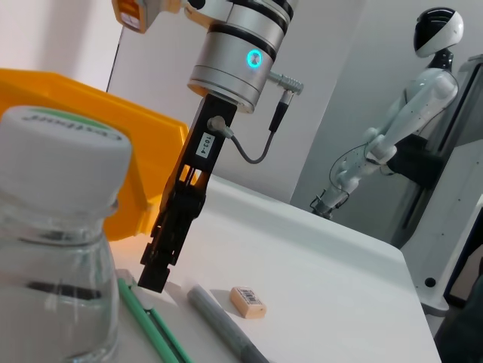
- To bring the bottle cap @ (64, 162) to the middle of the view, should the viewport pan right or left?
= left
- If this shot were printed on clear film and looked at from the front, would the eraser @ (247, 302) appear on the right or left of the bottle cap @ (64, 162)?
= right
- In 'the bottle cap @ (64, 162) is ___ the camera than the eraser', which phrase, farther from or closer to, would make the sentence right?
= closer to
